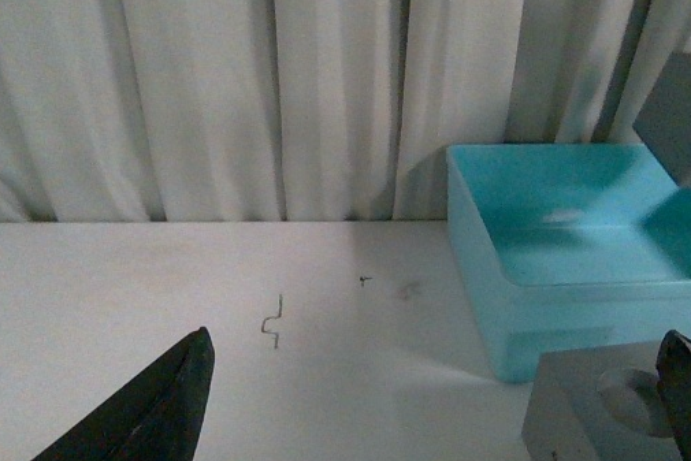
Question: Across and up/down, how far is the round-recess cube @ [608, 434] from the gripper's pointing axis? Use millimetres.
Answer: The gripper should go 118 millimetres to the right and 177 millimetres down.

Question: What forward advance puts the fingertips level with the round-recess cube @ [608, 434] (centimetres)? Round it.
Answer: The round-recess cube @ [608, 434]: 12 centimetres.

